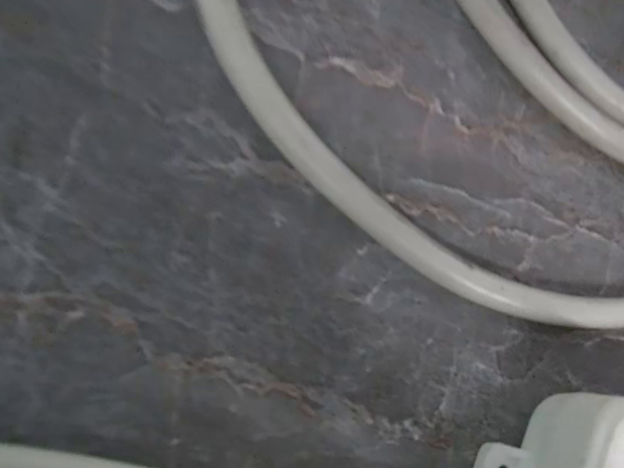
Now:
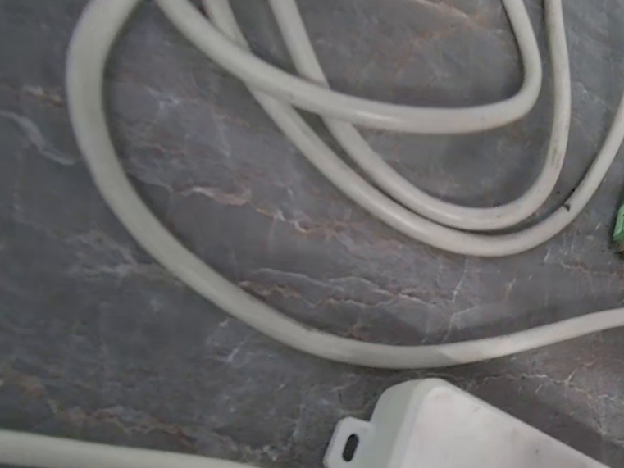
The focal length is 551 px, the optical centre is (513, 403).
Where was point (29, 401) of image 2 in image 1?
[117, 341]
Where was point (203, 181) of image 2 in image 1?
[344, 50]
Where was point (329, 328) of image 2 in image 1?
[490, 266]
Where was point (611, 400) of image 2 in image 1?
out of view
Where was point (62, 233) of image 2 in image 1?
[163, 108]
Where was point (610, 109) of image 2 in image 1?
out of view
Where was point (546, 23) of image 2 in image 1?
out of view
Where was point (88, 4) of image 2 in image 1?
out of view
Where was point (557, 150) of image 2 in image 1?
out of view
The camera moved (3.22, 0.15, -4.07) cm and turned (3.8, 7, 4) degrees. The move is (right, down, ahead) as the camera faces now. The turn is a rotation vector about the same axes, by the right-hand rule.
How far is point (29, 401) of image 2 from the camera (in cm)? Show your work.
Match in image 1: (117, 341)
Lens distortion: small
With the camera's turn undone = (117, 341) rotated by (-3.8, -7, -4) degrees = (4, 406)
Parallax in x = 4 - 29 = -25 px
Pixels from centre = 4 - 513 = -509 px
Depth = (focal length * move right - pixels from centre * move ahead) / parallax = (551 * 3.22 - (-509) * (-4.07)) / (-25) = (1774.22 - 2071.63) / (-25) = -297.41 / (-25) = 11.9 cm
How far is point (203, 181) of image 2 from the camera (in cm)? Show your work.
Match in image 1: (344, 50)
Lens distortion: small, but non-square pixels can throw off triangulation
Depth: about 14.3 cm
